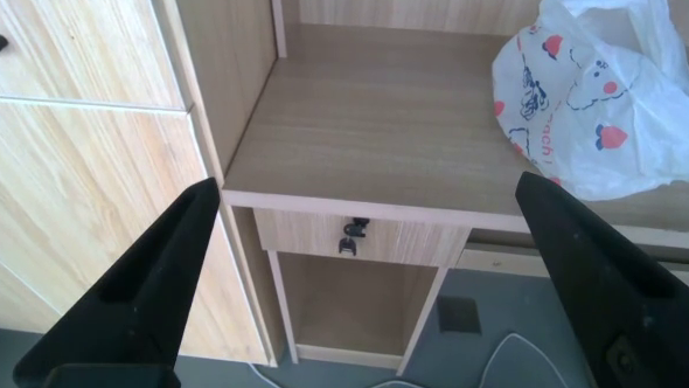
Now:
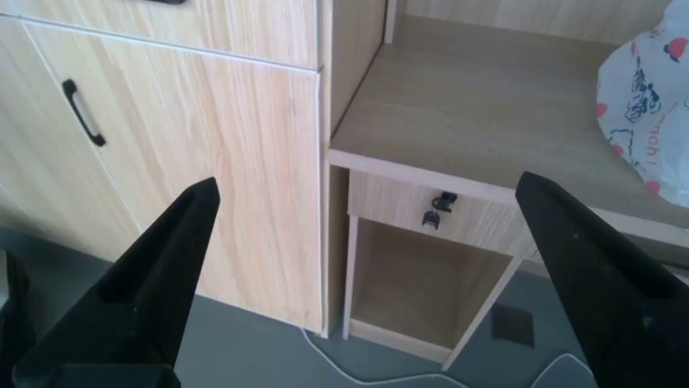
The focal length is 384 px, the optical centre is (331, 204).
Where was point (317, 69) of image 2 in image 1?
[185, 109]
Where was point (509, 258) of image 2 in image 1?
[435, 269]
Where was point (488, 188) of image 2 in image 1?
[397, 209]
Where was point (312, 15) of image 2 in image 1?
[162, 53]
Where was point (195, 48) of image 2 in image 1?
[37, 99]
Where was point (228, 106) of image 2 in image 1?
[97, 158]
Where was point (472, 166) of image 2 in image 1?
[378, 186]
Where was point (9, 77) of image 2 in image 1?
out of view
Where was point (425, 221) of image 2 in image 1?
[341, 248]
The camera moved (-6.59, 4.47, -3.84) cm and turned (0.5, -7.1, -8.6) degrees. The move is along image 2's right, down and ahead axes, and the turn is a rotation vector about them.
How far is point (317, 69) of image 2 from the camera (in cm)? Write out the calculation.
In image 1: (185, 109)
Lens distortion: small
Without the rotation = (185, 109) rotated by (-0.5, 7.1, 8.6) degrees = (252, 99)
Disparity in x = 252 - 317 = -65 px
Pixels from centre = 252 - 331 = -79 px
Depth = (focal length * move right - pixels from centre * move ahead) / disparity = (384 * (-6.59) - (-79) * (-3.84)) / (-65) = (-2530.56 - 303.36) / (-65) = -2833.92 / (-65) = 43.6 cm
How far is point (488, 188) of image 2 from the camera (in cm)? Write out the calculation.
In image 1: (397, 209)
Lens distortion: small
Without the rotation = (397, 209) rotated by (-0.5, 7.1, 8.6) degrees = (445, 226)
Disparity in x = 445 - 488 = -43 px
Pixels from centre = 445 - 331 = 114 px
Depth = (focal length * move right - pixels from centre * move ahead) / disparity = (384 * (-6.59) - 114 * (-3.84)) / (-43) = (-2530.56 - (-437.76)) / (-43) = -2092.8 / (-43) = 48.7 cm
